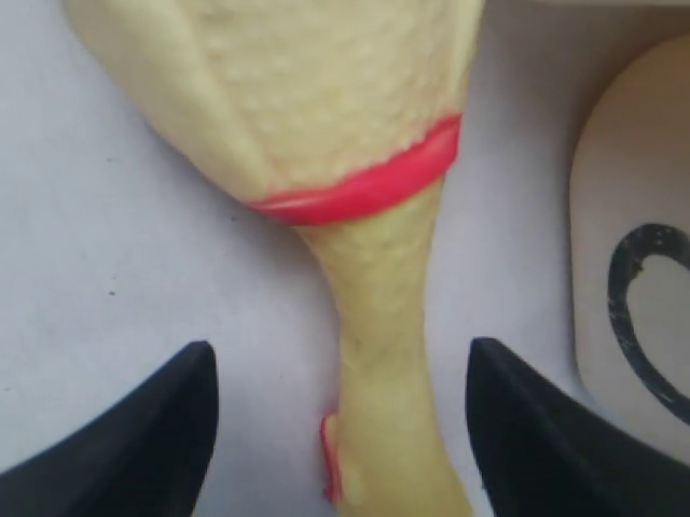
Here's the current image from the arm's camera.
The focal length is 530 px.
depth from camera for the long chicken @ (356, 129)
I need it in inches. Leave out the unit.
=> 3.7
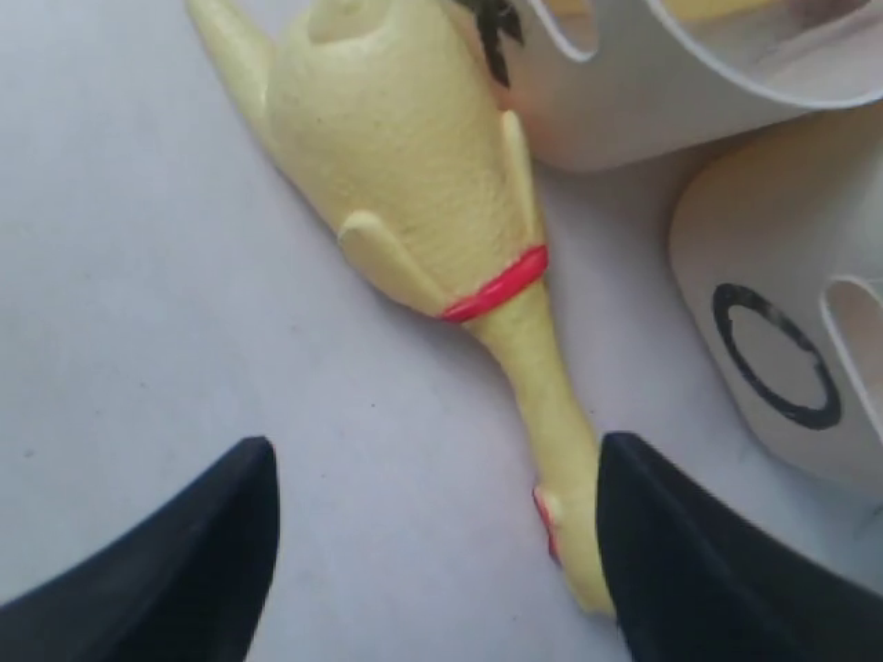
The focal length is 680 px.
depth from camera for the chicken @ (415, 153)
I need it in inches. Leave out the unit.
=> 8.8
